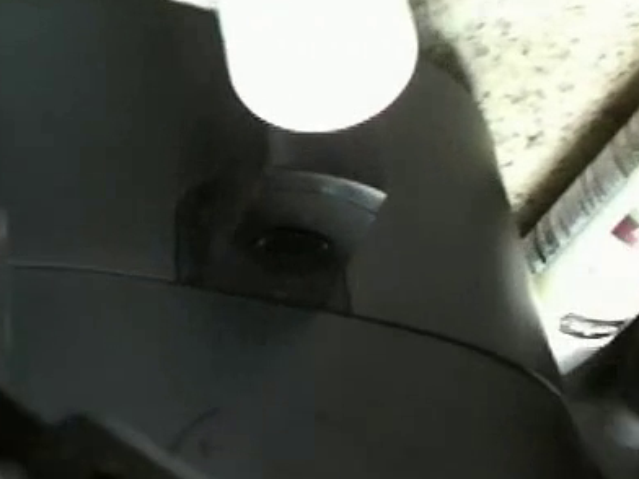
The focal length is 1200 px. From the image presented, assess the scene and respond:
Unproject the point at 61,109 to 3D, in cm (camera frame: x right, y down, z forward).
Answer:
(-7.8, -3.9, 35.3)

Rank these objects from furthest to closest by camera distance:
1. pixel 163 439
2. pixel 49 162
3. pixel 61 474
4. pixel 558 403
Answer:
pixel 558 403 > pixel 49 162 > pixel 163 439 > pixel 61 474

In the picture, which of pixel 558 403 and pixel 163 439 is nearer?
pixel 163 439

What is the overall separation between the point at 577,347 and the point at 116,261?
264mm

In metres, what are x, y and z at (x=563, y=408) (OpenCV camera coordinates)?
(0.069, 0.048, 0.370)

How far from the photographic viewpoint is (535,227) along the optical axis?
1.782 feet

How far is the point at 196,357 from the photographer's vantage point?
30.5cm

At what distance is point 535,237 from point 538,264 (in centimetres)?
1.4

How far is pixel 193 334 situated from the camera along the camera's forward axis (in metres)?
0.309

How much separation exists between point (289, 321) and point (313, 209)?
0.122 feet

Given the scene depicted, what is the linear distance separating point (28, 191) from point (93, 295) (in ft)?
0.136

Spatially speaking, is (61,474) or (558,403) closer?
(61,474)

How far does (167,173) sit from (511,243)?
126 mm

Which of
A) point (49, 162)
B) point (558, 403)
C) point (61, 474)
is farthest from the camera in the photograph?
point (558, 403)

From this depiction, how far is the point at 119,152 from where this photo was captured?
1.130 ft

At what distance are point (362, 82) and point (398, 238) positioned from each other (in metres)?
0.173

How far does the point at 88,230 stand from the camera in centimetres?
32.1

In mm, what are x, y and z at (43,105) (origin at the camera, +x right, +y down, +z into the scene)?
(-84, -41, 354)

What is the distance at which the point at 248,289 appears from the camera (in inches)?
12.62

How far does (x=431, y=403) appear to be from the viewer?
32.8cm

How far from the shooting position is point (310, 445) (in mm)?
301

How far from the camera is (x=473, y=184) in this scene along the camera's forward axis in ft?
1.339
